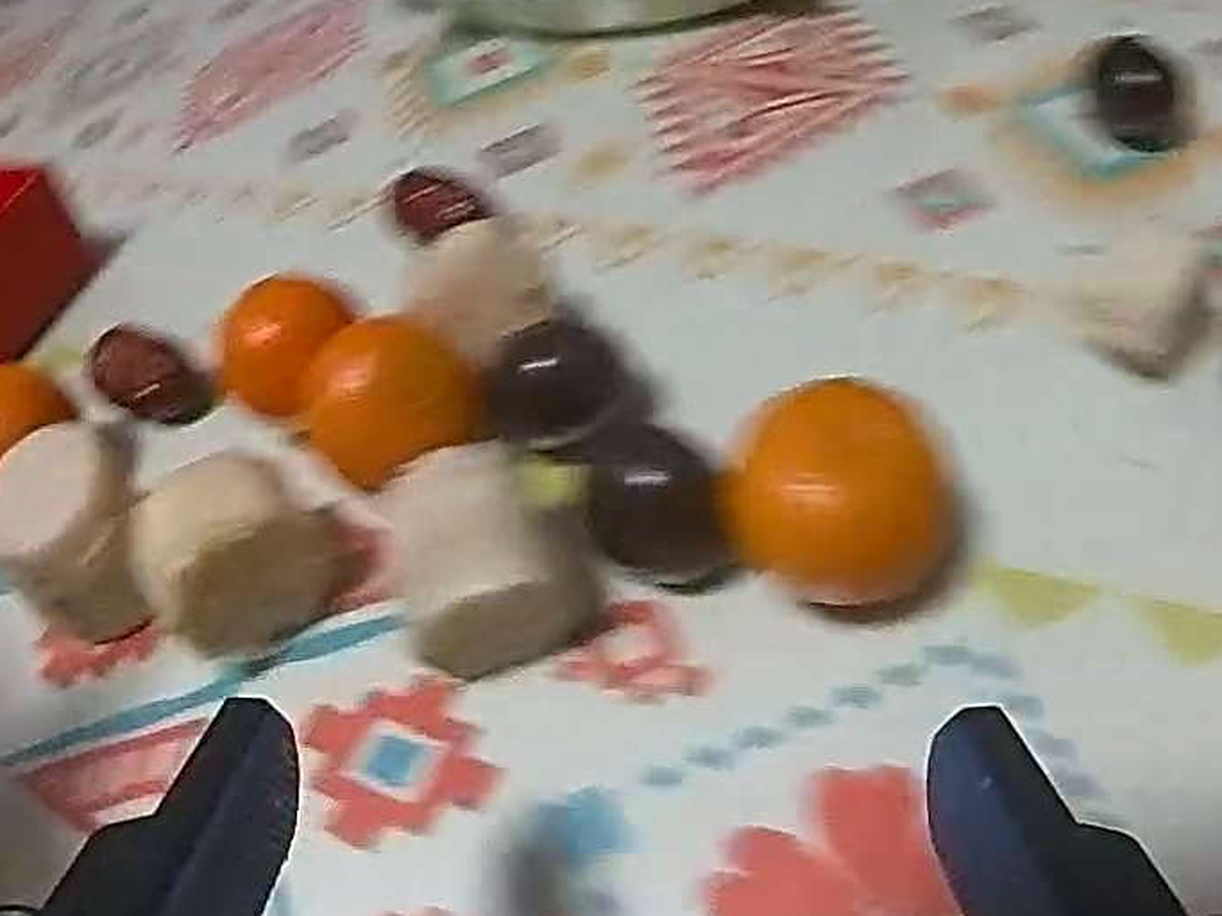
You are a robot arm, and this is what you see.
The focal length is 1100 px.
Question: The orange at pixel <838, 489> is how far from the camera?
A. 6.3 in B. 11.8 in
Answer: A.

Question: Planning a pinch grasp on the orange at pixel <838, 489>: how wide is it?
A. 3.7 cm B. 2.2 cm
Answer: A.

